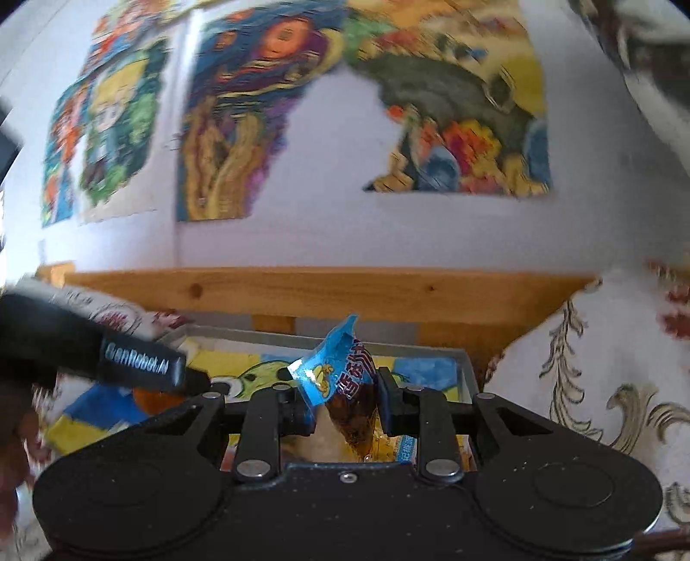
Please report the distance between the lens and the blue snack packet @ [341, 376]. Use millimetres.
~130 mm
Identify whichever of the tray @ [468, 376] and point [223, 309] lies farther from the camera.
Point [223, 309]
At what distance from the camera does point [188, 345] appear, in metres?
~0.378 m
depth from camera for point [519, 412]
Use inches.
~3.0 in
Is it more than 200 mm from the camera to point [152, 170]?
Yes
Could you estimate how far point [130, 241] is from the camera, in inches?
~18.5 in
